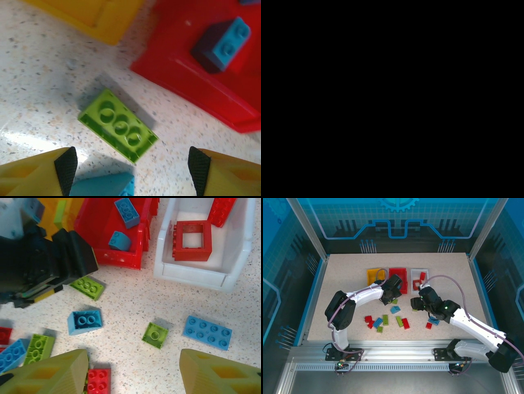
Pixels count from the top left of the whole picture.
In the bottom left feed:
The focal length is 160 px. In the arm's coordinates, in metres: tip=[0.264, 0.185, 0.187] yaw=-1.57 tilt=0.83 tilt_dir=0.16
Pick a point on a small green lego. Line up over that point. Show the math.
Small green lego: pixel (155, 335)
Spot straight below the gripper: (151, 357)
Error right in the picture ≈ 0.008 m
Error up in the picture ≈ 0.032 m
Picture right, in the arm's axes = (cos(yaw), sin(yaw)) = (cos(-1.57), sin(-1.57)) = (0.001, -1.000)
Picture up, in the arm's axes = (-sin(yaw), cos(yaw)) = (1.000, 0.001)
Move = error right × picture right + error up × picture up = 0.008 × (0.001, -1.000) + 0.032 × (1.000, 0.001) = (0.032, -0.008) m
New position = tip + move = (0.264, 0.185) + (0.032, -0.008) = (0.296, 0.177) m
Length of the move = √(0.032² + (-0.008)²) = 0.033 m
Already lined up (within 0.02 m)? 0.033 ≥ 0.02, so no
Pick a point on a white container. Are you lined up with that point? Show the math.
White container: pixel (236, 247)
Spot straight below the gripper: (151, 357)
Error right in the picture ≈ 0.132 m
Error up in the picture ≈ 0.147 m
Picture right, in the arm's axes = (cos(yaw), sin(yaw)) = (cos(-1.57), sin(-1.57)) = (0.001, -1.000)
Picture up, in the arm's axes = (-sin(yaw), cos(yaw)) = (1.000, 0.001)
Move = error right × picture right + error up × picture up = 0.132 × (0.001, -1.000) + 0.147 × (1.000, 0.001) = (0.147, -0.132) m
New position = tip + move = (0.264, 0.185) + (0.147, -0.132) = (0.411, 0.053) m
Length of the move = √(0.147² + (-0.132)²) = 0.198 m
Lined up (within 0.02 m)? 0.198 ≥ 0.02, so no
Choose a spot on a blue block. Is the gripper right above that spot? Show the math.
Blue block: pixel (85, 321)
Spot straight below the gripper: (151, 357)
Error right in the picture ≈ -0.109 m
Error up in the picture ≈ 0.058 m
Picture right, in the arm's axes = (cos(yaw), sin(yaw)) = (cos(-1.57), sin(-1.57)) = (0.001, -1.000)
Picture up, in the arm's axes = (-sin(yaw), cos(yaw)) = (1.000, 0.001)
Move = error right × picture right + error up × picture up = -0.109 × (0.001, -1.000) + 0.058 × (1.000, 0.001) = (0.058, 0.109) m
New position = tip + move = (0.264, 0.185) + (0.058, 0.109) = (0.322, 0.294) m
Length of the move = √(0.058² + 0.109²) = 0.123 m
Lined up (within 0.02 m)? 0.123 ≥ 0.02, so no
